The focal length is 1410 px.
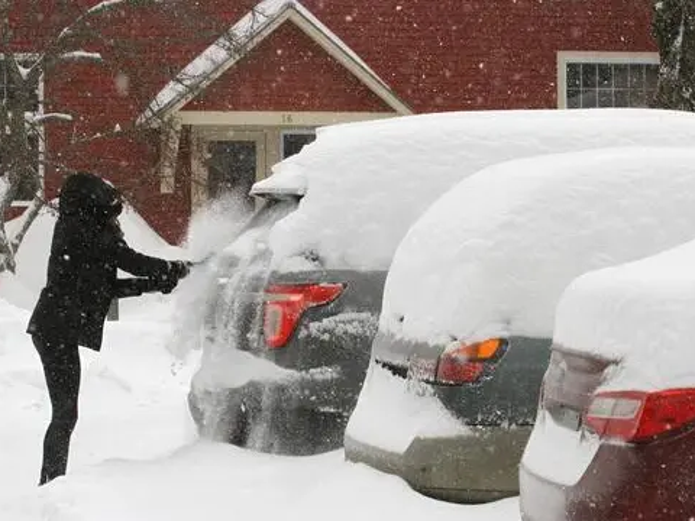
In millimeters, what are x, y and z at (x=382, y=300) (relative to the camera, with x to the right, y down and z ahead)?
(158, 178, 6311)

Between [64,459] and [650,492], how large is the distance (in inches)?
177

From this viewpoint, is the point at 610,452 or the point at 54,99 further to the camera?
the point at 54,99

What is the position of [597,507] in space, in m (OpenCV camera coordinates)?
(0.71, 0.70, 4.00)

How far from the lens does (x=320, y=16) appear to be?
24340mm

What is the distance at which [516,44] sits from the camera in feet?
81.0

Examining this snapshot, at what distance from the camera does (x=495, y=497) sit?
5.47 metres

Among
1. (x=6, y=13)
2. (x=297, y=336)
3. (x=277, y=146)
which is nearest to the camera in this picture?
(x=297, y=336)

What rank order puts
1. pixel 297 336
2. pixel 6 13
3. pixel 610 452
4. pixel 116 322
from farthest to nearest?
pixel 6 13
pixel 116 322
pixel 297 336
pixel 610 452

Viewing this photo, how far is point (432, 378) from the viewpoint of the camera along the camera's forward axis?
5.50 m

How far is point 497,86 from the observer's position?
2475 cm

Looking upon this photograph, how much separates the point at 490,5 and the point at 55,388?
1833cm

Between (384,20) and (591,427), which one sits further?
(384,20)

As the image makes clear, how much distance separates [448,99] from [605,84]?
2925mm

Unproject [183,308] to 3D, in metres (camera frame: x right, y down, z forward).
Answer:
(-0.93, 0.27, 7.96)

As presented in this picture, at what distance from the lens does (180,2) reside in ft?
64.6

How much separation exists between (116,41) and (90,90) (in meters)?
3.64

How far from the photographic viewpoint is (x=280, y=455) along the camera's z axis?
679cm

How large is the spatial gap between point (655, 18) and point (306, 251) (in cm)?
1388

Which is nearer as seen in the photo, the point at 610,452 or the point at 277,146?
the point at 610,452

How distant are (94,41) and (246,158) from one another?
3.13m

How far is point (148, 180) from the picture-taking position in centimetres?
2217

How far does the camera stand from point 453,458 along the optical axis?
5.44 m
